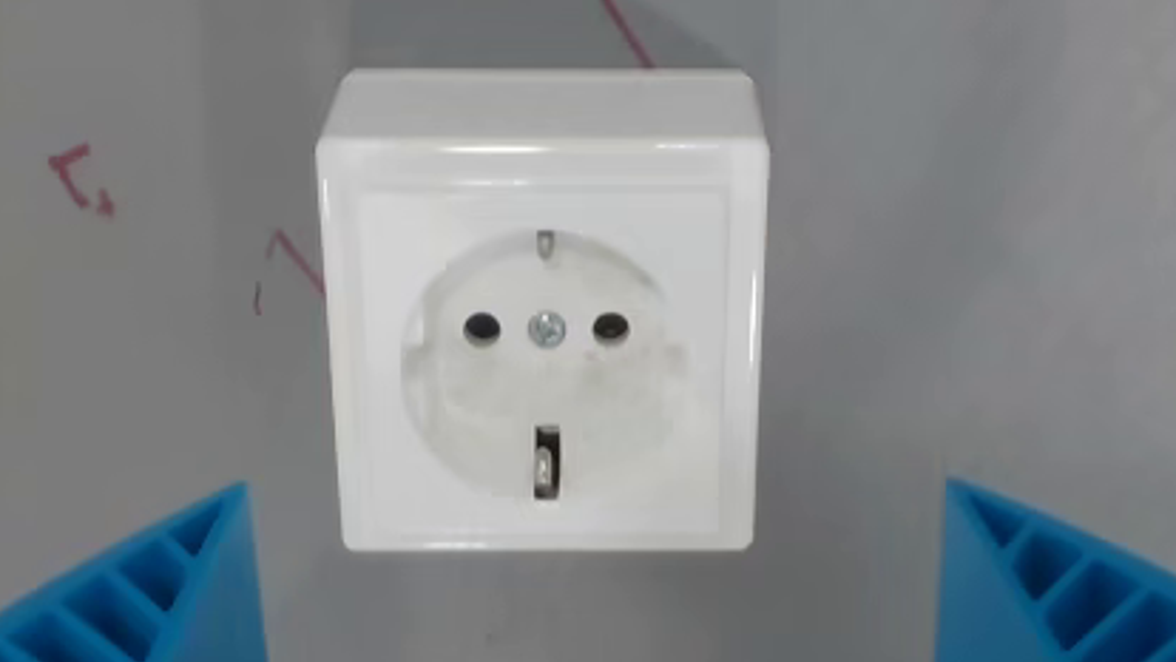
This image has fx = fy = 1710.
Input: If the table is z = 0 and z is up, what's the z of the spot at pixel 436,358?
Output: 4.5 centimetres
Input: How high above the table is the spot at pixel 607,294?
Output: 3.5 centimetres
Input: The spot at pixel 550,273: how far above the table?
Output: 3.8 centimetres
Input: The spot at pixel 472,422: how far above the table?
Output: 4.4 centimetres
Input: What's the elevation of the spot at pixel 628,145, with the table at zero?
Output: 4.7 centimetres
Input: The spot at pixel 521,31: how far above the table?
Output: 0.0 centimetres
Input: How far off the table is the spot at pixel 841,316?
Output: 0.0 centimetres
